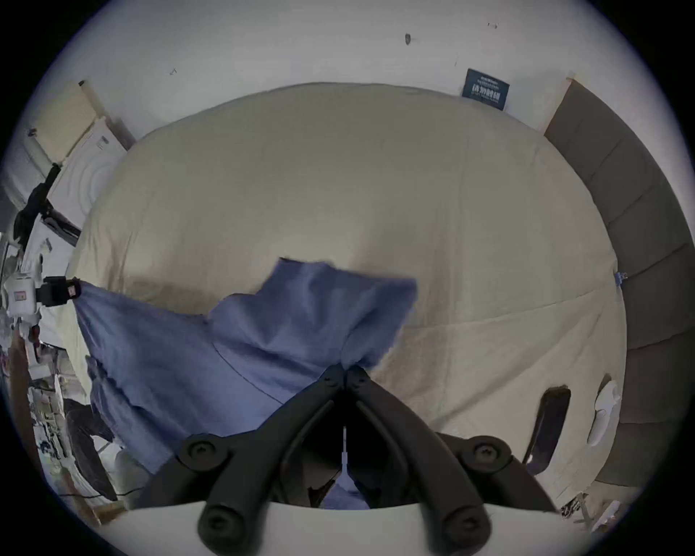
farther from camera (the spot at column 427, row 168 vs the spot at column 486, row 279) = The spot at column 427, row 168.
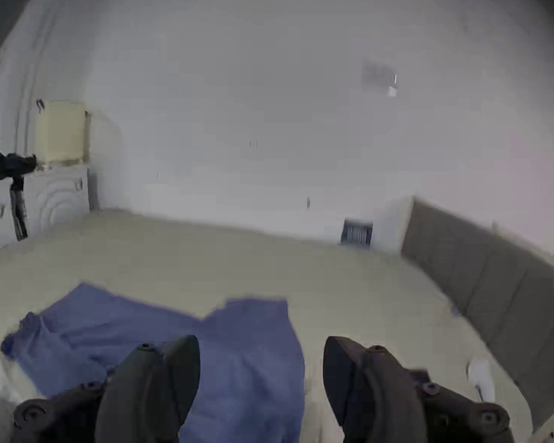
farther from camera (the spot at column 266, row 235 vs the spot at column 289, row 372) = The spot at column 266, row 235.
